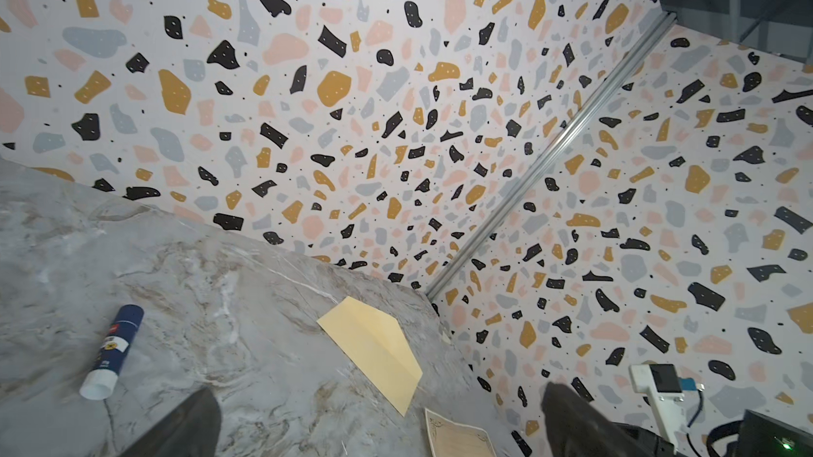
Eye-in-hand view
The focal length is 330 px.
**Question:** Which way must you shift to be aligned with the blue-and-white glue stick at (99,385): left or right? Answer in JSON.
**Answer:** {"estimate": "left"}

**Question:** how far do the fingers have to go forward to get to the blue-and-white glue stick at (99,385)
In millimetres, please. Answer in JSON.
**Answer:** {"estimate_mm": 152}

